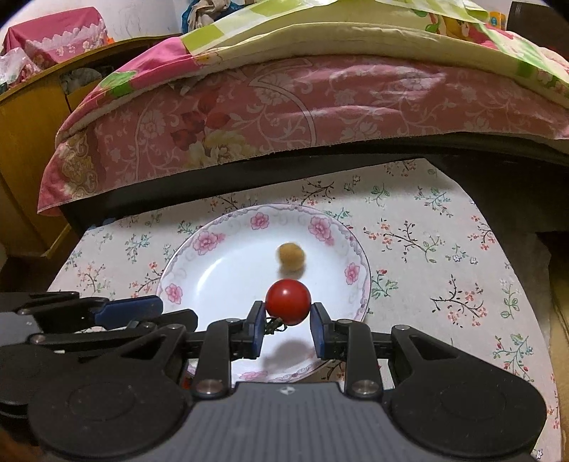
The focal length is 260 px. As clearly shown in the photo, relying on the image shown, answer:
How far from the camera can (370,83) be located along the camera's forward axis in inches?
9.67

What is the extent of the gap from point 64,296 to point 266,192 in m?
0.257

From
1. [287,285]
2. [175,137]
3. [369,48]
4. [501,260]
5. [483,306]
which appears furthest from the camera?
[175,137]

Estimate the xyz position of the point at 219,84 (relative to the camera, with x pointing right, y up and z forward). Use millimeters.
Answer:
(-79, 193, 266)

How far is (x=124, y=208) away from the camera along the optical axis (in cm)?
36.4

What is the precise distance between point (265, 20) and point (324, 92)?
12.5cm

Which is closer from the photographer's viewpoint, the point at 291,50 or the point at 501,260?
the point at 501,260

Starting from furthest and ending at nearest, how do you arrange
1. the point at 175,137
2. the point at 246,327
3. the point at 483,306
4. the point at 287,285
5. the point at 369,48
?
the point at 175,137 → the point at 369,48 → the point at 483,306 → the point at 287,285 → the point at 246,327

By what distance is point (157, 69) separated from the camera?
23.0 cm

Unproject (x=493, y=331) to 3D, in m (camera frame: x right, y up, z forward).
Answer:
(0.178, -0.072, 0.168)

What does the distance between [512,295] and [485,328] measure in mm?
52

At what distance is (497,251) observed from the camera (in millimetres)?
219

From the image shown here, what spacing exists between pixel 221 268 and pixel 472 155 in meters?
0.350

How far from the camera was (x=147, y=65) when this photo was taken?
25.0cm

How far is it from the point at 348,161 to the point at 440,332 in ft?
0.710

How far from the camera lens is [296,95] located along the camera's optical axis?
10.34 inches

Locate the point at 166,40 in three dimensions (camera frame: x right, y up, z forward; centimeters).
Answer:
(-16.7, 28.6, 25.6)

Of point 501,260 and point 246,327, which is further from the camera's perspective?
point 501,260

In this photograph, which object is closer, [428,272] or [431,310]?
[431,310]

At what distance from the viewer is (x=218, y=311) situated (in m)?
0.226

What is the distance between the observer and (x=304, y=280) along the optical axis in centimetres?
23.6

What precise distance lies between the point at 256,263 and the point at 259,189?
0.117 meters

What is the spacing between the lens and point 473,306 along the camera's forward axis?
0.190m
